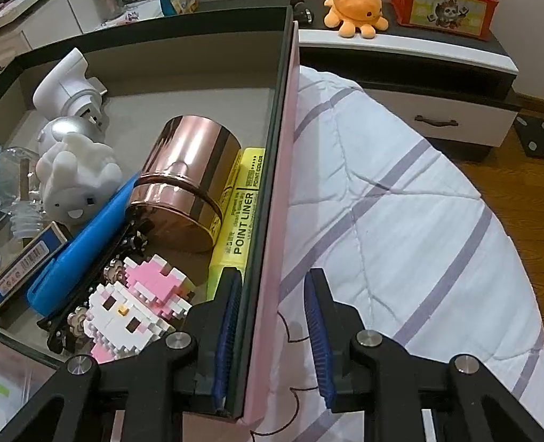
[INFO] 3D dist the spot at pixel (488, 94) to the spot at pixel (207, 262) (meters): 1.06
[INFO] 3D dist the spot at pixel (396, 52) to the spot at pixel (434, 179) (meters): 0.79
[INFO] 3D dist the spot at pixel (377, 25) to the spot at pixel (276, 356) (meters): 0.96
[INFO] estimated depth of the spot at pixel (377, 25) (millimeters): 801
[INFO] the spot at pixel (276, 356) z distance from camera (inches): 5
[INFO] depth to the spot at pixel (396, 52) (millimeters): 777
